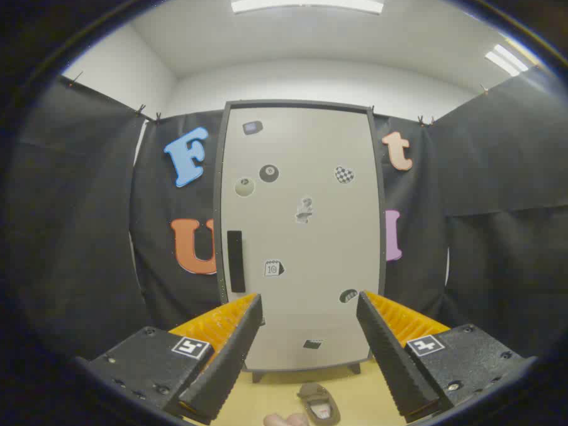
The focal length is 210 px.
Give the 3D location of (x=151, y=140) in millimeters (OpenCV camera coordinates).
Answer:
(-974, -613, 1187)

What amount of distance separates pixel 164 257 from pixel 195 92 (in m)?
1.749

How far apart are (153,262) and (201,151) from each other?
0.861 meters

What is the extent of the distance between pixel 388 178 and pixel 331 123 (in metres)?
0.919

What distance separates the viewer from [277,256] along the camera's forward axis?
430mm

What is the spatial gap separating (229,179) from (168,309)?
1232 mm

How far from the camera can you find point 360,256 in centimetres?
42.3

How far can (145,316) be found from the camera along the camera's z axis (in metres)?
0.989

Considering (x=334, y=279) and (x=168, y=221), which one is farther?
(x=168, y=221)

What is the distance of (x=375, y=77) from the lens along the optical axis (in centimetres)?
143.6

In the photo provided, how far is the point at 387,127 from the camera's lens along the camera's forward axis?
46.41 inches

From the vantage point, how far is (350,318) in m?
0.415

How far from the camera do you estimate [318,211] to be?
43.3 centimetres

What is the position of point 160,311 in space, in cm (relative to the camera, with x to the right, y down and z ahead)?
(-88.8, 75.8, 108.7)

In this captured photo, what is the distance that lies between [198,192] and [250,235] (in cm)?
85.7

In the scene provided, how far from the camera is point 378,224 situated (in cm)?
42.7

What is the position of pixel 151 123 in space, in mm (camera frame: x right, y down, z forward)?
(-1029, -784, 1185)

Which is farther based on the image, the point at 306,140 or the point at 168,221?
the point at 168,221

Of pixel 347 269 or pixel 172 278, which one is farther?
pixel 172 278

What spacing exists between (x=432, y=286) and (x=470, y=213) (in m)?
0.589

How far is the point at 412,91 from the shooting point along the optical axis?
1.371 m
